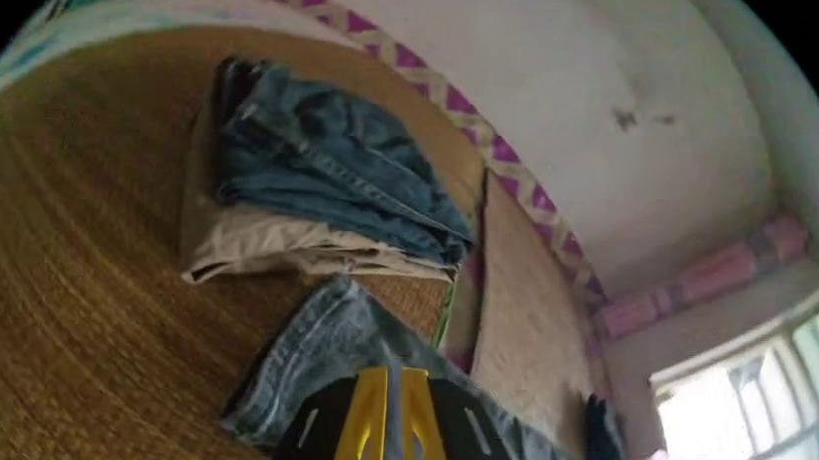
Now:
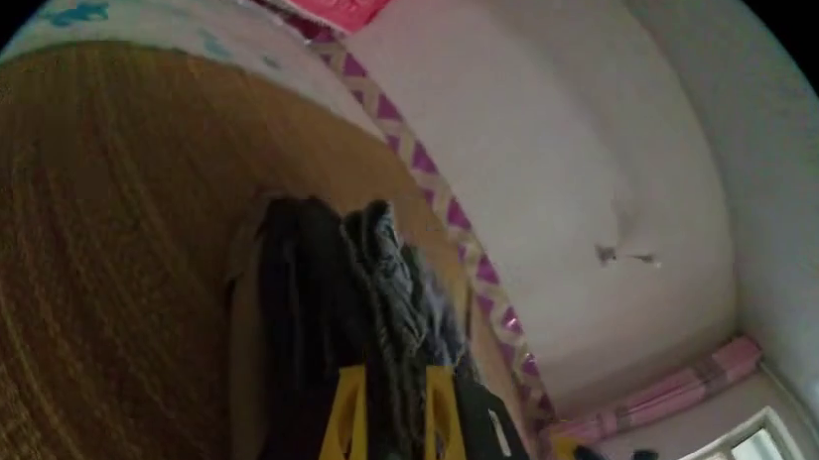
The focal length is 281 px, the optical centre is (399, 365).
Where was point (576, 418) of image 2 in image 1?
[629, 298]
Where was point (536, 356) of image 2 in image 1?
[576, 234]
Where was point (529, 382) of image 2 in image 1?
[573, 262]
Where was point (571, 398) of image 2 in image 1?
[621, 276]
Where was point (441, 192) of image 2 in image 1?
[435, 83]
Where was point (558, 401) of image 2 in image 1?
[607, 281]
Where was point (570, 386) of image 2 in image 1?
[617, 266]
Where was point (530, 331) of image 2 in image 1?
[564, 208]
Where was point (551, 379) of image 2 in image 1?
[597, 257]
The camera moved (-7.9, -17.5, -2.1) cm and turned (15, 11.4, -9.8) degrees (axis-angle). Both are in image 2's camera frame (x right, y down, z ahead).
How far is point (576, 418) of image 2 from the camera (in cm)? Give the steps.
Same point in image 1: (629, 298)
Lens distortion: too large to triangulate
Depth ≈ 205.3 cm
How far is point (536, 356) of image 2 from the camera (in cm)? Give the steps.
Same point in image 1: (576, 234)
Lens distortion: too large to triangulate
Depth ≈ 211.8 cm
